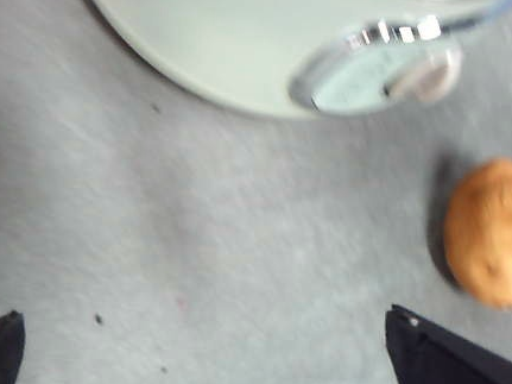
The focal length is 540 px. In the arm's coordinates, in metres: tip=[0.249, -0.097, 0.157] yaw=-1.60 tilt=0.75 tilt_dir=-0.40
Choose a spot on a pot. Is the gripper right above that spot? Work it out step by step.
Pot: at (292, 13)
Where the gripper would land: (111, 364)
Error right in the image ≈ 0.051 m
Error up in the image ≈ 0.135 m
Image right, in the arm's axes = (cos(yaw), sin(yaw)) = (cos(-1.60), sin(-1.60)) = (-0.029, -1.000)
Image up, in the arm's axes = (-sin(yaw), cos(yaw)) = (1.000, -0.029)
Move = error right * image right + error up * image up = 0.051 * (-0.029, -1.000) + 0.135 * (1.000, -0.029) = (0.134, -0.055) m
Target = tip + move = (0.249, -0.097) + (0.134, -0.055) = (0.383, -0.152) m
Length of the move = sqrt(0.134^2 + (-0.055)^2) = 0.145 m
Lined up (within 0.02 m)? 0.145 >= 0.02, so no
